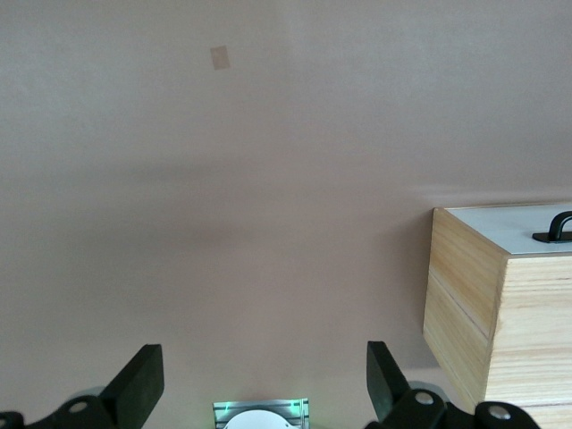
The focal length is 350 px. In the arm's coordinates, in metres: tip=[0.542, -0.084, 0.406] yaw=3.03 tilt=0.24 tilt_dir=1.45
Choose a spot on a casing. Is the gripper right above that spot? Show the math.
Casing: at (488, 305)
Where the gripper would land: (282, 172)
Offset right in the picture ≈ 0.251 m
Offset up in the picture ≈ -0.128 m
Picture right, in the arm's axes = (cos(yaw), sin(yaw)) = (cos(3.03), sin(3.03)) = (-0.994, 0.111)
Picture up, in the arm's axes = (-sin(yaw), cos(yaw)) = (-0.111, -0.994)
Move = offset right * picture right + offset up * picture up = 0.251 * (-0.994, 0.111) + (-0.128) * (-0.111, -0.994) = (-0.235, 0.155) m
Target = tip + move = (0.542, -0.084) + (-0.235, 0.155) = (0.307, 0.071) m
Length of the move = sqrt((-0.235)^2 + 0.155^2) = 0.282 m
Lined up (within 0.02 m)? 0.282 >= 0.02, so no
